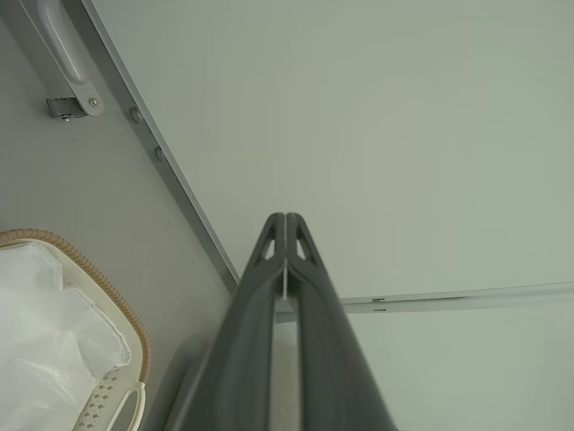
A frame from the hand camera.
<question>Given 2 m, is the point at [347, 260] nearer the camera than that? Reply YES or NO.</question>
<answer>YES</answer>
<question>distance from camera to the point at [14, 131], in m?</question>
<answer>It's about 0.423 m away.</answer>
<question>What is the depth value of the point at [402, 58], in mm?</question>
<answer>It's 481 mm away.</answer>
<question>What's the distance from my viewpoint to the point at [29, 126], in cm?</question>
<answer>I'd estimate 44.6 cm.</answer>
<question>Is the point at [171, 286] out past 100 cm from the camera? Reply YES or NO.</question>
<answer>NO</answer>
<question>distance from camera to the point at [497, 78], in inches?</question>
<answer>Around 18.4 in.</answer>
